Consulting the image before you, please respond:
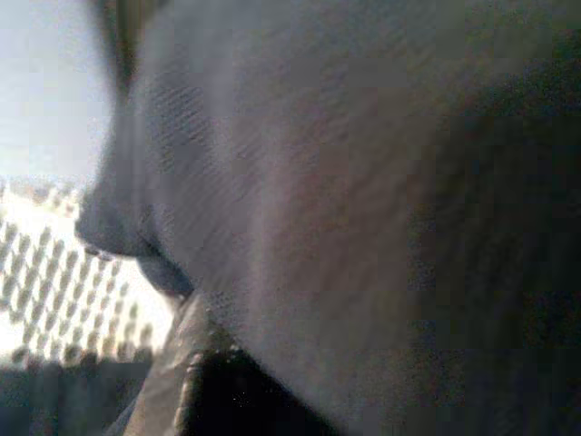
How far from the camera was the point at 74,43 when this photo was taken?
164mm

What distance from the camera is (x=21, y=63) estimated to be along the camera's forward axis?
0.151 metres

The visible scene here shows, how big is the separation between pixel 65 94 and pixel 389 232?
164 mm

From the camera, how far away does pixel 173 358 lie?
0.065m

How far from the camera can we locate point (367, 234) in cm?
6.2

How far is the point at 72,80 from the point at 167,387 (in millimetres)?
157

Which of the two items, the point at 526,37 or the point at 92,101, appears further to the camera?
the point at 92,101

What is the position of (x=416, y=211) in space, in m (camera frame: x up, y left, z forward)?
(0.001, -0.021, 0.061)

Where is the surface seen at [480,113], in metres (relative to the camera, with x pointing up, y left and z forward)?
(0.018, -0.034, 0.064)

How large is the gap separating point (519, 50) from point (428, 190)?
0.102ft

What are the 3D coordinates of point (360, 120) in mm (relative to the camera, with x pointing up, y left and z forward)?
(17, -13, 66)

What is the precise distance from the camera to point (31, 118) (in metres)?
0.154

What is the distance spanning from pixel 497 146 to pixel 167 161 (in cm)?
6.0

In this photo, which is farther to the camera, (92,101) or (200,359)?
(92,101)

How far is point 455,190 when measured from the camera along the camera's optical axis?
0.061m

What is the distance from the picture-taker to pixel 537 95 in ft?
0.204

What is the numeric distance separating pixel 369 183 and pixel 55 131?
0.504ft

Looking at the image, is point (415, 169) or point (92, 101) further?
point (92, 101)

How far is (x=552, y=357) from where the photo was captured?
5.5cm

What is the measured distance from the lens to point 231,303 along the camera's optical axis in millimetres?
64
